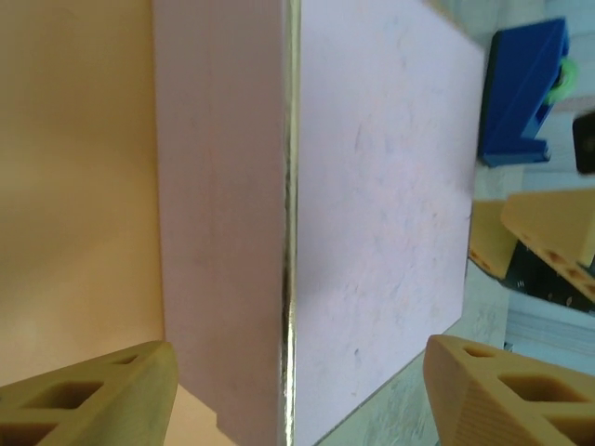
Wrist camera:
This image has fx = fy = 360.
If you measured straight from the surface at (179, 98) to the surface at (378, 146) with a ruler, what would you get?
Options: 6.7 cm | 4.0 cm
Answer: 6.7 cm
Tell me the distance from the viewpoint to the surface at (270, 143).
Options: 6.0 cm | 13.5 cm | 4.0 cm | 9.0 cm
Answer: 9.0 cm
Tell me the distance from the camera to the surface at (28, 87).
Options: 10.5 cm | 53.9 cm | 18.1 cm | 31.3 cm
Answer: 10.5 cm
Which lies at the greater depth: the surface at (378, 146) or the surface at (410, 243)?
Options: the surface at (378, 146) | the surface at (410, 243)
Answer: the surface at (410, 243)
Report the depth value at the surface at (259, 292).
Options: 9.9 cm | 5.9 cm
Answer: 9.9 cm
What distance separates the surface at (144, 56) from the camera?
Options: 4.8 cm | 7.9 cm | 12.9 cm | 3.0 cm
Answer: 12.9 cm
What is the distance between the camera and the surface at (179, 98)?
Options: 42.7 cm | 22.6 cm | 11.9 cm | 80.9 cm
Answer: 11.9 cm
